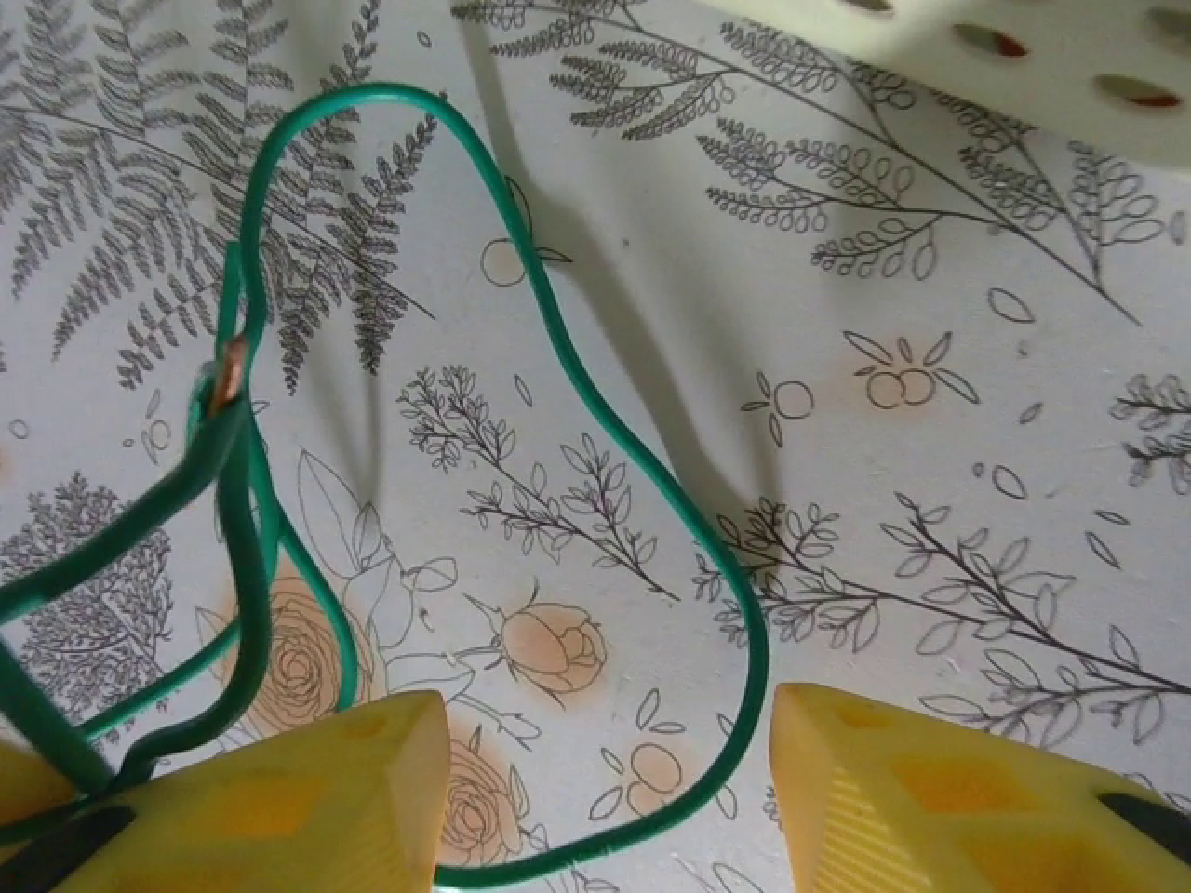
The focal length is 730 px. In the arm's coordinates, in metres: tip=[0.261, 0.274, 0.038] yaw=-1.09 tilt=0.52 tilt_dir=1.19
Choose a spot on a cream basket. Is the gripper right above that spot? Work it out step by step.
Cream basket: pixel (1089, 69)
Spot straight below the gripper: (663, 658)
Error right in the image ~ 0.051 m
Error up in the image ~ 0.072 m
Image right, in the arm's axes = (cos(yaw), sin(yaw)) = (cos(-1.09), sin(-1.09)) = (0.462, -0.887)
Image up, in the arm's axes = (-sin(yaw), cos(yaw)) = (0.887, 0.462)
Move = error right * image right + error up * image up = 0.051 * (0.462, -0.887) + 0.072 * (0.887, 0.462) = (0.087, -0.012) m
Goal = tip + move = (0.261, 0.274) + (0.087, -0.012) = (0.348, 0.262) m
Distance to move = sqrt(0.087**2 + (-0.012)**2) = 0.088 m
Lined up (within 0.02 m)? 0.088 >= 0.02, so no
